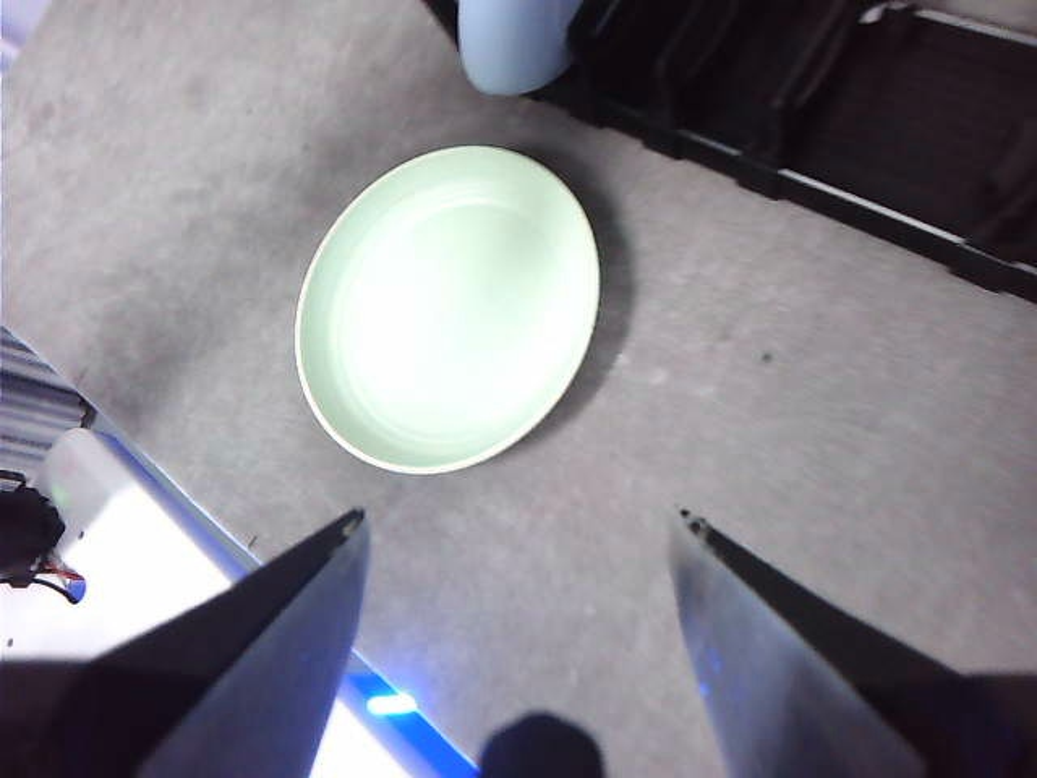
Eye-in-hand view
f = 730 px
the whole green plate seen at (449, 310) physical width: 19.9 cm.
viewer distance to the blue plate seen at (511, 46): 38.1 cm.
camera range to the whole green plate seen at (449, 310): 44.8 cm.
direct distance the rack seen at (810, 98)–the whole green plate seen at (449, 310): 23.0 cm.
